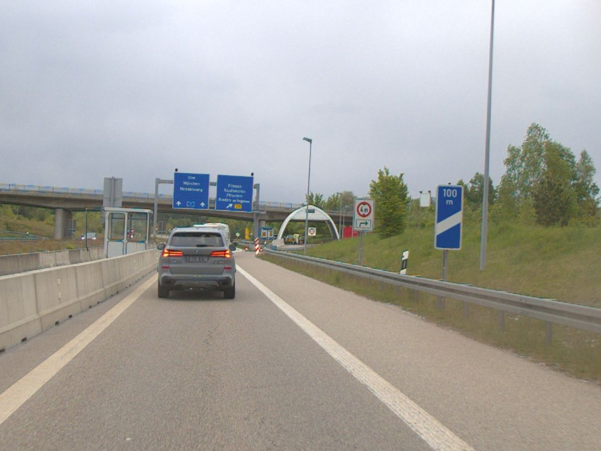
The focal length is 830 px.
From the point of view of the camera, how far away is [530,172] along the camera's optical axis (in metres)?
62.5

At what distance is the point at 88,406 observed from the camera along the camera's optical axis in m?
7.42

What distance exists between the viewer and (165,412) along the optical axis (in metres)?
7.13

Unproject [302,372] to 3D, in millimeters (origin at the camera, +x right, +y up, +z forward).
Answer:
(22, -1621, 9632)

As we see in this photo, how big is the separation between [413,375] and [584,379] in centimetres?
194

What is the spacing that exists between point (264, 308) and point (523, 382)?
958 cm

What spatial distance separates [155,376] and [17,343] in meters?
3.06

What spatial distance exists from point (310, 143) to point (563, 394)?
226 feet

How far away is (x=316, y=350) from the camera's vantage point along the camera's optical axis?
1159 cm

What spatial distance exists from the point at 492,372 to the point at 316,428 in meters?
3.83

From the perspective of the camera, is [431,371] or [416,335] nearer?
[431,371]

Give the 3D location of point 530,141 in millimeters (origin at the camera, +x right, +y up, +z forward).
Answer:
(17346, 6060, 64336)

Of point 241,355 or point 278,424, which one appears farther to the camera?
point 241,355

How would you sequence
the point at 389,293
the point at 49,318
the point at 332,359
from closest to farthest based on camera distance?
the point at 332,359
the point at 49,318
the point at 389,293

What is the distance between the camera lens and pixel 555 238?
3141cm

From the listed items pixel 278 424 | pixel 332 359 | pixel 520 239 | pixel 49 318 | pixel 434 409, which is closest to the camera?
pixel 278 424

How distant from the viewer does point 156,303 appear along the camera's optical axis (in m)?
19.0

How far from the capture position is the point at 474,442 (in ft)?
21.4

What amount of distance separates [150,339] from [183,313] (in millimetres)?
4232

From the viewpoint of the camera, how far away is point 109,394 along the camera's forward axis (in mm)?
7980

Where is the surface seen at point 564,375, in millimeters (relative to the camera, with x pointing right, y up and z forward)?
(3075, -1670, 9949)

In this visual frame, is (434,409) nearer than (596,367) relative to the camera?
Yes

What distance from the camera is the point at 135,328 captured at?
1377cm
